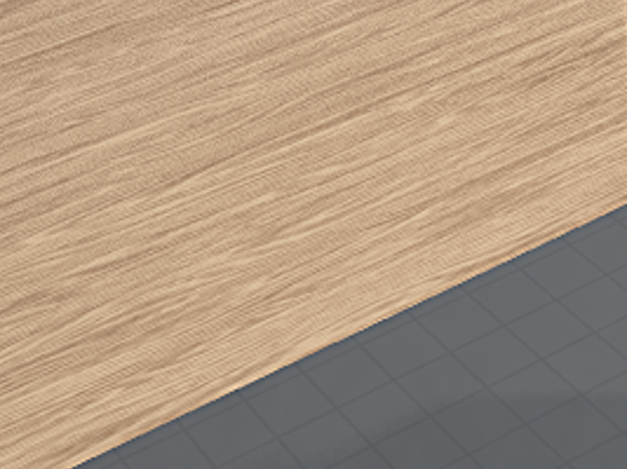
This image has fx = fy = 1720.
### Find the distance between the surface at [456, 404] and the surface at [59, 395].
4.8 feet

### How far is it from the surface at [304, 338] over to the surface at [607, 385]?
4.8 feet

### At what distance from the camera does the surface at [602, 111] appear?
7.9 feet

